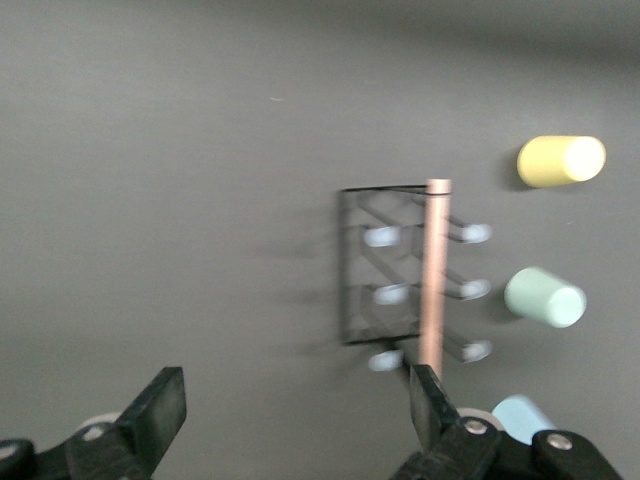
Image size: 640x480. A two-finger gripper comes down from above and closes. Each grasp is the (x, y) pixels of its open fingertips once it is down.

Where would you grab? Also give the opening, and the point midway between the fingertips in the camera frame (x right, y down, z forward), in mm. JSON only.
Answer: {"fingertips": [[375, 260], [382, 209]], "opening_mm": 72, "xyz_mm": [79, -13, 552]}

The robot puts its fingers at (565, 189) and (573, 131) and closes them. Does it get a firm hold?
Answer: Yes

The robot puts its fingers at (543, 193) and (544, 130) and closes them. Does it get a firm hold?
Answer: No

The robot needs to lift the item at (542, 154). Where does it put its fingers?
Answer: [[563, 129], [563, 191]]

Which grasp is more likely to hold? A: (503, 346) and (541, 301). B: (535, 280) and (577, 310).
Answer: B

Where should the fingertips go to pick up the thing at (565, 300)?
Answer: [[536, 329], [569, 274]]

